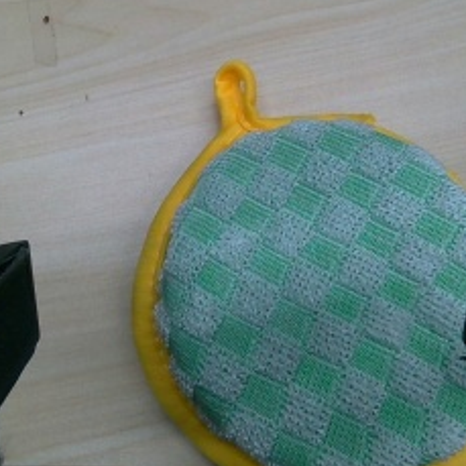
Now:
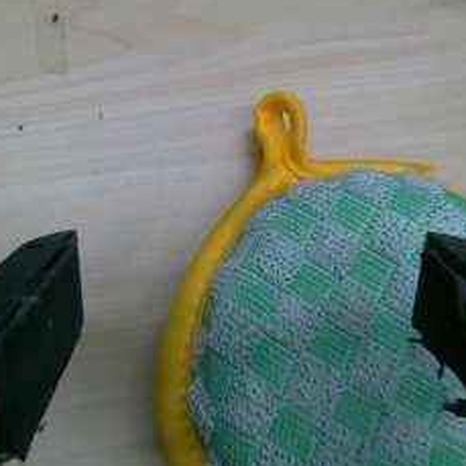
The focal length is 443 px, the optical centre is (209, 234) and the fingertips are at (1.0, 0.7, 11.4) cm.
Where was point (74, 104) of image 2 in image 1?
[64, 90]
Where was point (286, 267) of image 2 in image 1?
[229, 200]
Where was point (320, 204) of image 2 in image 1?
[259, 149]
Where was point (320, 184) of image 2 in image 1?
[260, 133]
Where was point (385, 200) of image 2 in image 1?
[317, 143]
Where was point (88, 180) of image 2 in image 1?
[77, 151]
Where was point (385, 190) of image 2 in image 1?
[317, 134]
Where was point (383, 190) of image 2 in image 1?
[316, 134]
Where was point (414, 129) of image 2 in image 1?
[365, 85]
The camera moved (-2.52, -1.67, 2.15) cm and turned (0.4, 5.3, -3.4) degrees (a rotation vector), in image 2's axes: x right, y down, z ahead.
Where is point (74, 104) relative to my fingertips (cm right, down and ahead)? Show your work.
Match in image 1: (64, 90)
Lens distortion: small
With the camera's turn undone = (64, 90) rotated by (-0.4, -5.3, 3.4) degrees = (27, 79)
Parallax in x = 27 - 74 = -47 px
Pixels from centre = 27 - 209 = -182 px
Depth = (focal length * move right - pixels from centre * move ahead) / parallax = (443 * (-2.52) - (-182) * 2.15) / (-47) = (-1116.36 - (-391.3)) / (-47) = -725.06 / (-47) = 15.4 cm
Right of the camera = (x - centre x) * depth / focal length = (74 - 209) * 15.4 / 443 = -4.7 cm
Down from the camera = (y - centre y) * depth / focal length = (104 - 234) * 15.4 / 443 = -4.5 cm
Offset = (right, down, depth) - fingertips = (-4.7, -4.5, 15.4) - (1.0, 0.7, 11.4) = (-5.7, -5.2, 4.0) cm
If I closed now, would that point be between the fingertips? no
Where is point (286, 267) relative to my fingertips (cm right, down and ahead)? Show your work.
Match in image 1: (229, 200)
Lens distortion: small
With the camera's turn undone = (229, 200) rotated by (-0.4, -5.3, 3.4) degrees = (190, 203)
Parallax in x = 190 - 286 = -96 px
Pixels from centre = 190 - 209 = -19 px
Depth = (focal length * move right - pixels from centre * move ahead) / parallax = (443 * (-2.52) - (-19) * 2.15) / (-96) = (-1116.36 - (-40.85)) / (-96) = -1075.51 / (-96) = 11.2 cm
Right of the camera = (x - centre x) * depth / focal length = (286 - 209) * 11.2 / 443 = 1.9 cm
Down from the camera = (y - centre y) * depth / focal length = (267 - 234) * 11.2 / 443 = 0.8 cm
Offset = (right, down, depth) - fingertips = (1.9, 0.8, 11.2) - (1.0, 0.7, 11.4) = (0.9, 0.1, -0.2) cm
If I closed now, would that point be between the fingertips? yes
